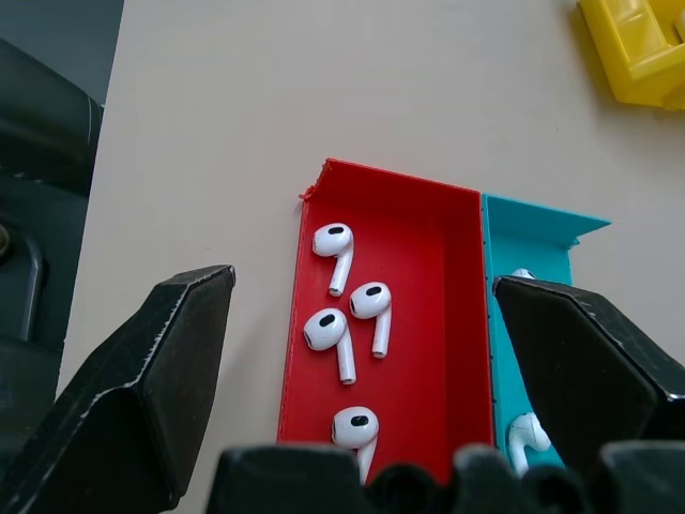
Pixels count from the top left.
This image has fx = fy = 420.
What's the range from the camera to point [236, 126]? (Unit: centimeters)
~20.1 centimeters
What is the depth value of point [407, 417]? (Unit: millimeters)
~170 millimeters
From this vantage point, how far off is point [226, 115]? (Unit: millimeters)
~202 millimeters
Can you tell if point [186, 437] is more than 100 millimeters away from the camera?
no
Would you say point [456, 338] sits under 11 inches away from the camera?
yes
